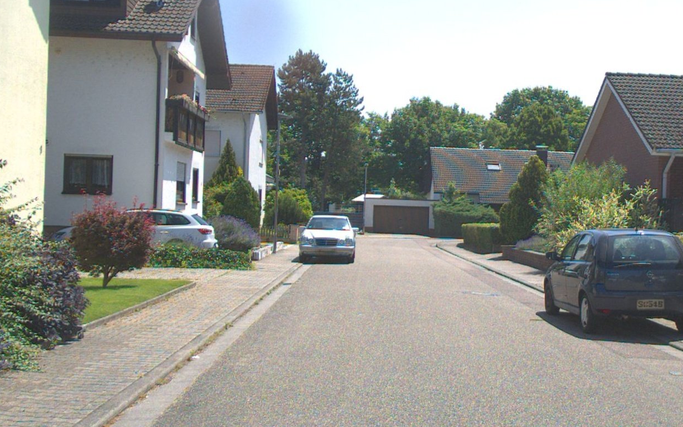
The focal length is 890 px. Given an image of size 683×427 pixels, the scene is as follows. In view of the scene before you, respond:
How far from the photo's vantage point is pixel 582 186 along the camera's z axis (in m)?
26.4

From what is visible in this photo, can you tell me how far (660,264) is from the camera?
39.3ft

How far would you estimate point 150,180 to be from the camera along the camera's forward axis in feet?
92.5

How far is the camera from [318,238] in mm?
28210

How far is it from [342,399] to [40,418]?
229cm

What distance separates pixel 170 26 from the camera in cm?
2773

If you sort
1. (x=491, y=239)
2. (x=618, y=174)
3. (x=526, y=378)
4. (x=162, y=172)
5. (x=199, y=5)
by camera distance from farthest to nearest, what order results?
(x=491, y=239) > (x=199, y=5) > (x=162, y=172) > (x=618, y=174) > (x=526, y=378)

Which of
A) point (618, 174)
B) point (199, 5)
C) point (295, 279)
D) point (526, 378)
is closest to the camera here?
point (526, 378)

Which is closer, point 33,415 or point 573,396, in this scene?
point 33,415

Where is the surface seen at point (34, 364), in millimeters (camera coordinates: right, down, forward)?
(-2846, 1335, 8584)

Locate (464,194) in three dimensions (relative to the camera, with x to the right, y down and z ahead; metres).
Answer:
(9.64, -1.42, 69.28)

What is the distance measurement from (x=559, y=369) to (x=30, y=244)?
5.27m

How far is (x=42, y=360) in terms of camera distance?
345 inches

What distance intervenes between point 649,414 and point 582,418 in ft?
2.27

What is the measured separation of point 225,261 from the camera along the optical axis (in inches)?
924

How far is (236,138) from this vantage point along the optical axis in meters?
48.1

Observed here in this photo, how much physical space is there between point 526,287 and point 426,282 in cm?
232

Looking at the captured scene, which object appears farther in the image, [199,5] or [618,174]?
[199,5]

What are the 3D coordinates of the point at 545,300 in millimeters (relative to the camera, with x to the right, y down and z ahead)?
(3948, 1596, 17046)

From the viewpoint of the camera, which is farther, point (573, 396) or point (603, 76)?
point (603, 76)

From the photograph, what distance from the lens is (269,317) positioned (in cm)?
1316

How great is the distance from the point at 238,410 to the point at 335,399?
0.84 meters

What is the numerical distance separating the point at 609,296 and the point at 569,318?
72.3 inches
